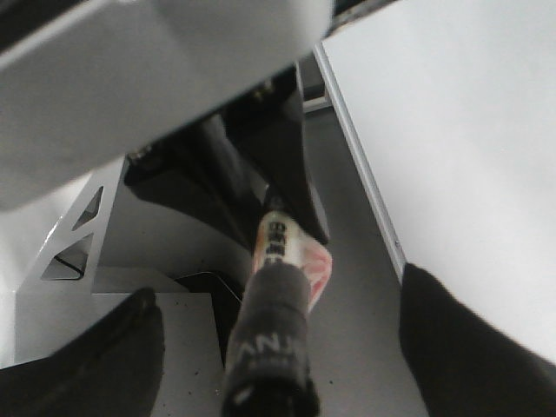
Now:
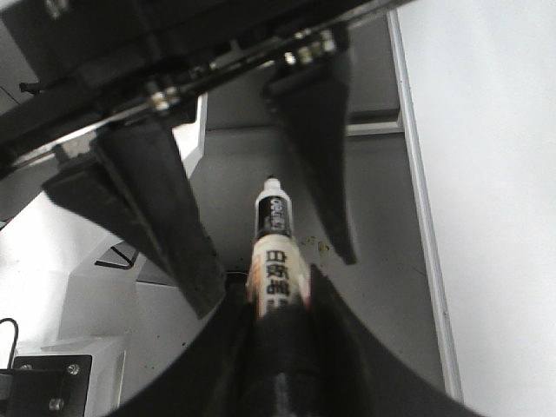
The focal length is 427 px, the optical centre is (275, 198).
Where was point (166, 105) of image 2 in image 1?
moved
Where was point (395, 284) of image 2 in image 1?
[355, 250]
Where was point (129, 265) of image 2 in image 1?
[80, 276]
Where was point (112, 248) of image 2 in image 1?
[57, 259]
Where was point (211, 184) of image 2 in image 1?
hidden
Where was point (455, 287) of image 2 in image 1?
[400, 214]
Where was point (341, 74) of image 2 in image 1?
moved
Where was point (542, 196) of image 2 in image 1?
[456, 107]
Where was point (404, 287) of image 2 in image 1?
[364, 251]
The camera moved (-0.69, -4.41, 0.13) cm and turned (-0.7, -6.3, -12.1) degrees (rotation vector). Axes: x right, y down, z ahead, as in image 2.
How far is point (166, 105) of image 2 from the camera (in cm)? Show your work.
Same point in image 1: it moved, so can't triangulate
Estimated depth ~ 12.8 cm
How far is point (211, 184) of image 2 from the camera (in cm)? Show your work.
Same point in image 1: hidden, so can't triangulate
Estimated depth ~ 127.6 cm
